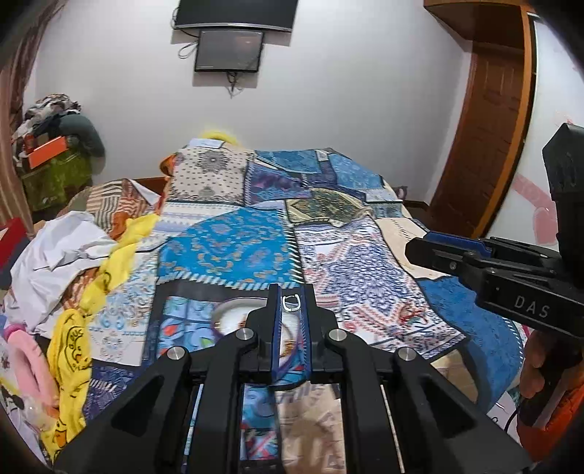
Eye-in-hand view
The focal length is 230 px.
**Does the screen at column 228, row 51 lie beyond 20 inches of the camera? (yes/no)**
Yes.

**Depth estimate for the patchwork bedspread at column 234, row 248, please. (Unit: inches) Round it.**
Approx. 14 inches.

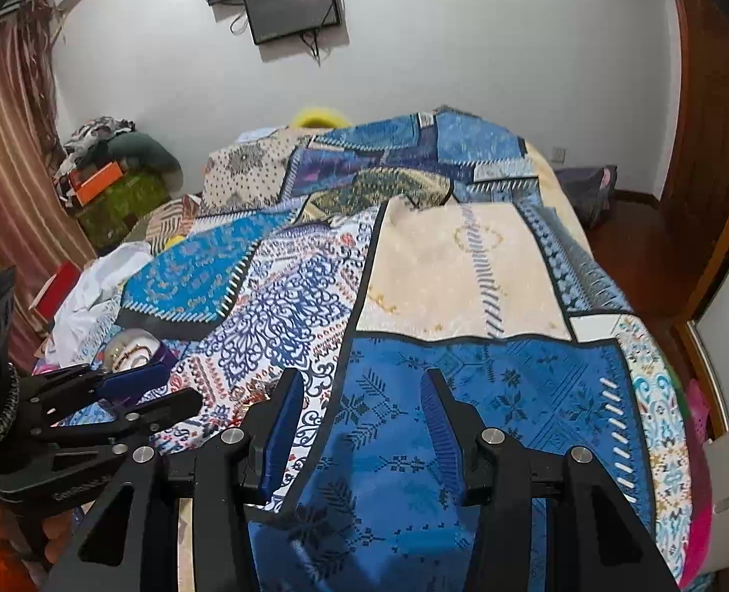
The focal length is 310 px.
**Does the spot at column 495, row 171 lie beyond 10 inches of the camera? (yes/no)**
Yes.

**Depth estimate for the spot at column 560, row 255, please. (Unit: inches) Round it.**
Approx. 10 inches.

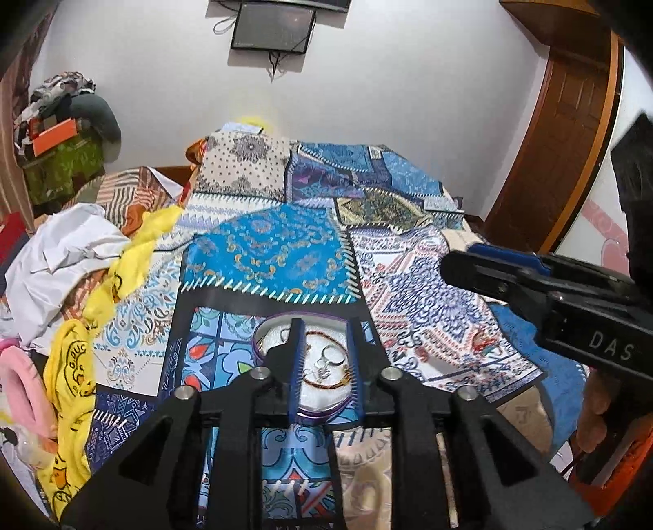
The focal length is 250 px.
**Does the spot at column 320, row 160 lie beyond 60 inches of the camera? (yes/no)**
No.

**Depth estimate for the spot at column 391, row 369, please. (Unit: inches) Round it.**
Approx. 3 inches.

